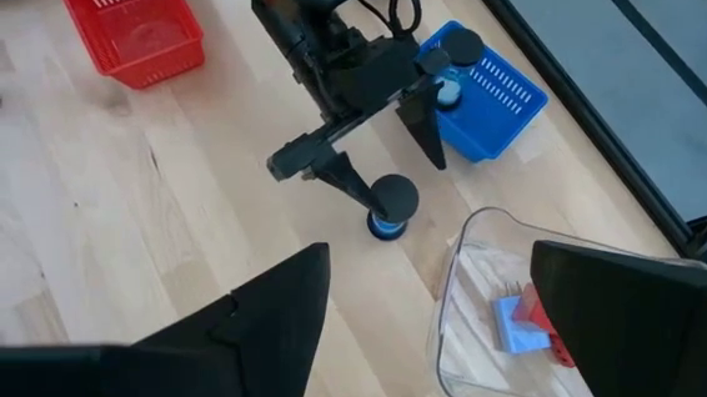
Query: If the light-blue block located at (522, 337) were moved across to the opposite side of the gripper, which way would it go in the image, right or left?
Result: left
Query: If the gripper visits the light-blue block located at (522, 337) and then comes home, is the outward part of the trip rightward as seen from the wrist camera?
Result: yes
